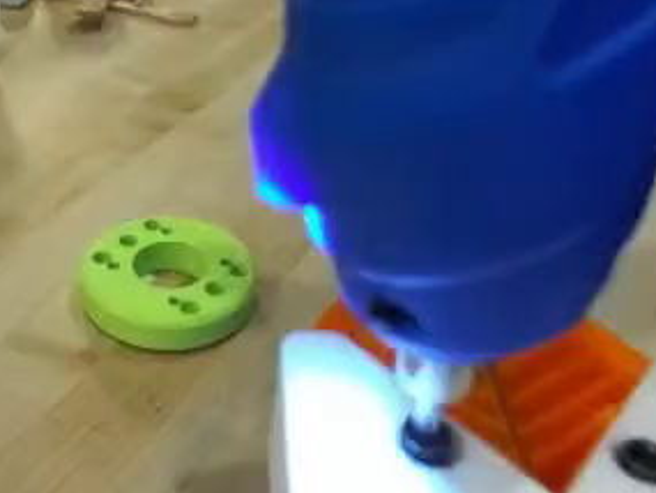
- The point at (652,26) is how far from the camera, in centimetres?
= 9.8
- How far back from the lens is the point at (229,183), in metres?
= 0.522
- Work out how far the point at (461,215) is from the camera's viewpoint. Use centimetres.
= 11.2
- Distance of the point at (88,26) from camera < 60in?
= yes
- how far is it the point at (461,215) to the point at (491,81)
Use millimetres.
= 20
